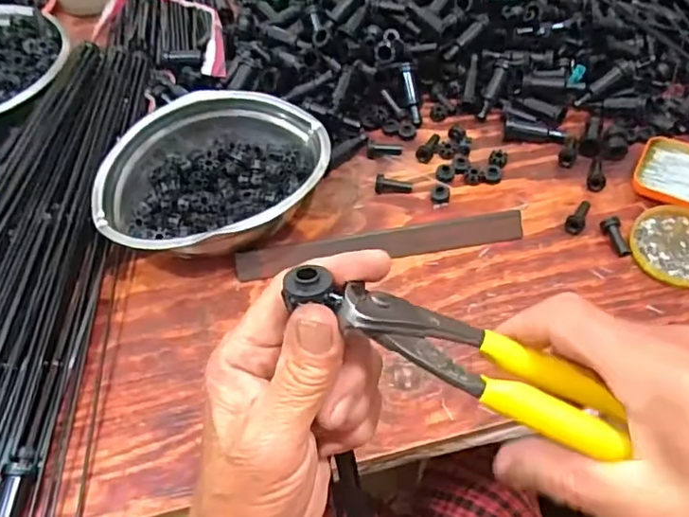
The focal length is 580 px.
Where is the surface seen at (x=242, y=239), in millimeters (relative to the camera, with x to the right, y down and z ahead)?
(-95, -18, 552)

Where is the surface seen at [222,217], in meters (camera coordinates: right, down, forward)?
(-0.114, -0.039, 0.554)

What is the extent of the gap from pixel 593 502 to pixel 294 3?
680mm

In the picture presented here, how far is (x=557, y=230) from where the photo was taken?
0.539 m

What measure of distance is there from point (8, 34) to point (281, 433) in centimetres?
70.7

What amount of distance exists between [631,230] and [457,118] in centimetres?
22.3

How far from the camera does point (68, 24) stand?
0.823 metres

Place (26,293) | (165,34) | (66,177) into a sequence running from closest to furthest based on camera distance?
(26,293) → (66,177) → (165,34)

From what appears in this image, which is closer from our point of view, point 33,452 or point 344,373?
point 344,373

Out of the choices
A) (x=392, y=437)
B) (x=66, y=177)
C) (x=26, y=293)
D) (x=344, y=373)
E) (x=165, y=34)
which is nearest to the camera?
(x=344, y=373)

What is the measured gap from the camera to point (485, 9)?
0.673 metres

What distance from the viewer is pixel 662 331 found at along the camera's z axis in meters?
0.201

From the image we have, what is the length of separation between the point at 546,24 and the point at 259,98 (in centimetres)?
33.0

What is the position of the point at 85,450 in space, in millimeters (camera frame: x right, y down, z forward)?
(-199, 148, 460)

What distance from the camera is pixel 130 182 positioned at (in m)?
0.574

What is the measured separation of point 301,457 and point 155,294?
361 millimetres

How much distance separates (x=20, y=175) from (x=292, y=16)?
13.85 inches

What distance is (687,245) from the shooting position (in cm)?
51.7

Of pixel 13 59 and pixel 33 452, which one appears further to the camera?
pixel 13 59

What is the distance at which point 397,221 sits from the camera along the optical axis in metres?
0.569

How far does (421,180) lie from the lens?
1.954 feet

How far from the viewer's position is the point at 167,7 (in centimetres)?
77.8

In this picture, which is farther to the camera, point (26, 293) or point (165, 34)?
point (165, 34)
